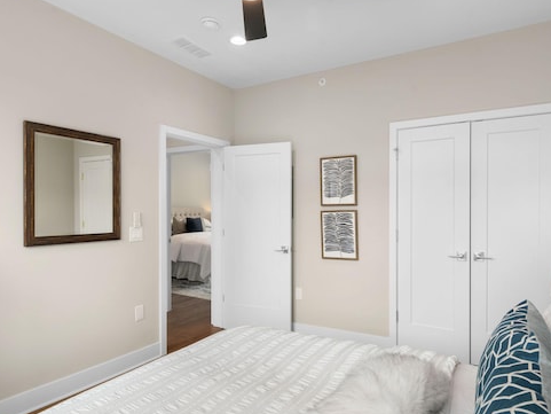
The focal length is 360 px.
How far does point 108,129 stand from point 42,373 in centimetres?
185

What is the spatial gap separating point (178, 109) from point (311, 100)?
4.39ft

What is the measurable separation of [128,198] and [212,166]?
1317 mm

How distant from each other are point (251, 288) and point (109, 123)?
6.98ft

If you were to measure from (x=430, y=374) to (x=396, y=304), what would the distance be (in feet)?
6.72

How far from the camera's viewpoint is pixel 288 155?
373cm

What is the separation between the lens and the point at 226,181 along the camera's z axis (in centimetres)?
414

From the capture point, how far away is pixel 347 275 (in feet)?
11.5

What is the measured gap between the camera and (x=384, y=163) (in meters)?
3.29

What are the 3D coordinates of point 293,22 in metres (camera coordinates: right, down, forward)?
(0.15, -1.41, 2.75)

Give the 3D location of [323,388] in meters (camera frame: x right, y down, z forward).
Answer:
(0.20, 0.75, 1.45)

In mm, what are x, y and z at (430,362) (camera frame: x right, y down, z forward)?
(661, 664, 1448)

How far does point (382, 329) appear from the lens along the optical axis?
3.28 metres

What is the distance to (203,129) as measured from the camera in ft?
12.8

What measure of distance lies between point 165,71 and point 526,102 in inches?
124

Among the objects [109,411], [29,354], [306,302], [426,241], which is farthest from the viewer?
[306,302]

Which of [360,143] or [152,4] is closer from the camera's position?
[152,4]

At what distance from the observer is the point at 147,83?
3328 millimetres

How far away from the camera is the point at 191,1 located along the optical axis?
2.55 meters

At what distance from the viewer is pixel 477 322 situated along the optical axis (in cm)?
283

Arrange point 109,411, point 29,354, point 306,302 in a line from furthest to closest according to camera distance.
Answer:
1. point 306,302
2. point 29,354
3. point 109,411

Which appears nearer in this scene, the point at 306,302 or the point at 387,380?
the point at 387,380
